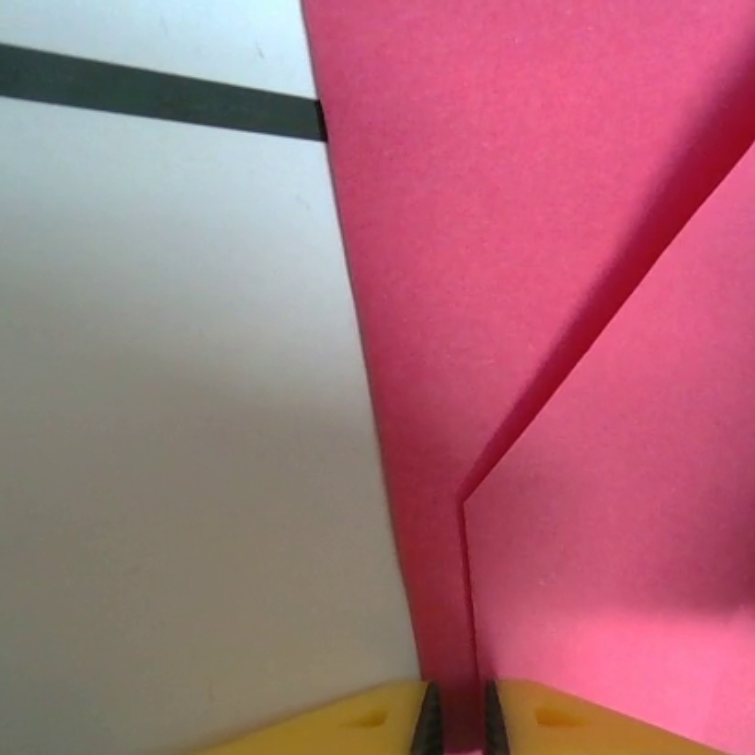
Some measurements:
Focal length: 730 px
three-part fingertip move to the paper seen at (x=698, y=409) (centimeters)	right: 4, up: 3, forward: 3
